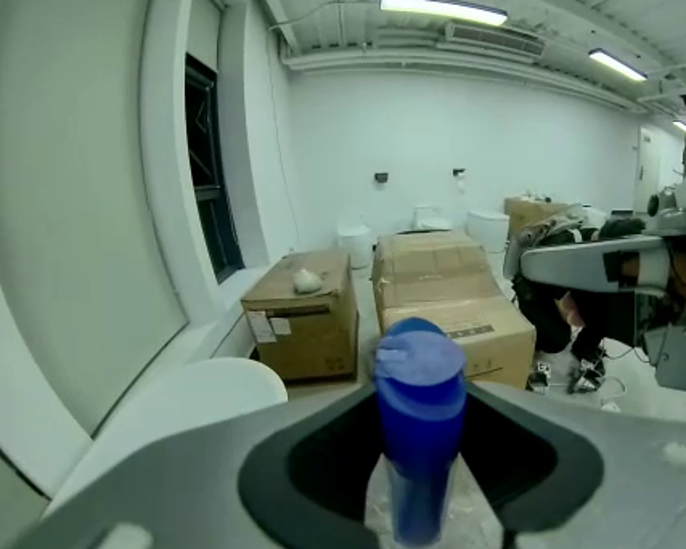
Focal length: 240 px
[request] Find the distance between point column 567, row 65 and the camera. Measure in feet. Round it. Don't use digits.
[reply] five feet
[request] Please tell me whether point column 301, row 116 or the blue bottle at column 418, row 429 is farther from the camera.
[reply] point column 301, row 116
[request] Can you see whether point column 336, row 135 or point column 232, row 312 is farther from the camera?
[reply] point column 336, row 135
[request] What depth would a depth sensor at the camera report for point column 224, row 188 (feet)? Round it. Don't use digits.
[reply] six feet
